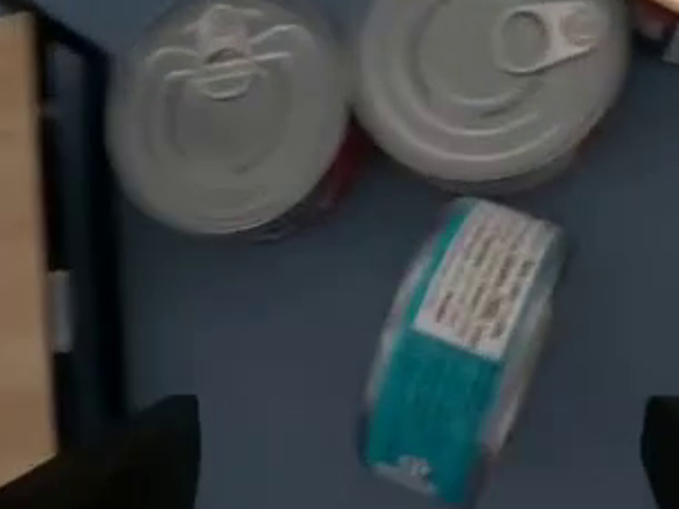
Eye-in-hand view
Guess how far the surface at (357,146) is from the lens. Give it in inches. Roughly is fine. 10
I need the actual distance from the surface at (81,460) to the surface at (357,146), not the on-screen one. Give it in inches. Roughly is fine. 7
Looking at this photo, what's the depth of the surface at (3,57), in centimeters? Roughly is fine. 26
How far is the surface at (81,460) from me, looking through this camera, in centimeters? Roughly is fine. 8
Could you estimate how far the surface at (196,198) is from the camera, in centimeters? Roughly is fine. 25
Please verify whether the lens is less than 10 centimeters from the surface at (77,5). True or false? False.
